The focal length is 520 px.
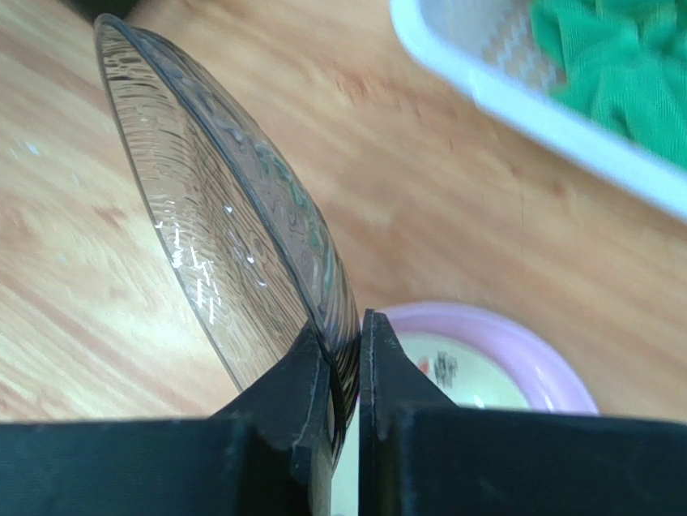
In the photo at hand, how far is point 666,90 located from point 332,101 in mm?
191

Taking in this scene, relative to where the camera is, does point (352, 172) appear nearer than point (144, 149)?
No

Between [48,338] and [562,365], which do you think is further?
[48,338]

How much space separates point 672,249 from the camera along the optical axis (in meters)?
0.325

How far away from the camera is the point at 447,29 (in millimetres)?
286

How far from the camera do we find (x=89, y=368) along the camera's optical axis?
13.43 inches

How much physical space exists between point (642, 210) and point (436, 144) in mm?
137

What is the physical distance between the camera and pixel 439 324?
1.017 ft

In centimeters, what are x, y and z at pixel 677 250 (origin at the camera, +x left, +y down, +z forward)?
(-20.9, -0.5, 32.4)

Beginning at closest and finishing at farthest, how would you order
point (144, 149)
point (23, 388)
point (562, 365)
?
point (144, 149) < point (562, 365) < point (23, 388)

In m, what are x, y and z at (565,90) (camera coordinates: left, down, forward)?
(-0.120, -0.090, 0.280)

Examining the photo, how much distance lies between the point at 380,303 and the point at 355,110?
0.419 feet

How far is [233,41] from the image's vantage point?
35.6cm

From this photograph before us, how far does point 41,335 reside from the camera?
1.133 ft

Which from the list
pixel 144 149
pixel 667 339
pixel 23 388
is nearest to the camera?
pixel 144 149

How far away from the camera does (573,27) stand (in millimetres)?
303

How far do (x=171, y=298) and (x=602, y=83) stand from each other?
0.280 meters

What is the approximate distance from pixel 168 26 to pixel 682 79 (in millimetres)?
315

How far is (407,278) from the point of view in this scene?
333 millimetres

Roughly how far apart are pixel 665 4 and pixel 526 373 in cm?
22.3

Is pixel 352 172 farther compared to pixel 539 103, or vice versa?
pixel 352 172

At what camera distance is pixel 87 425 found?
0.034m

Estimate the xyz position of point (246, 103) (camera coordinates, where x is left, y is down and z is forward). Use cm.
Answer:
(6.5, -10.4, 35.1)
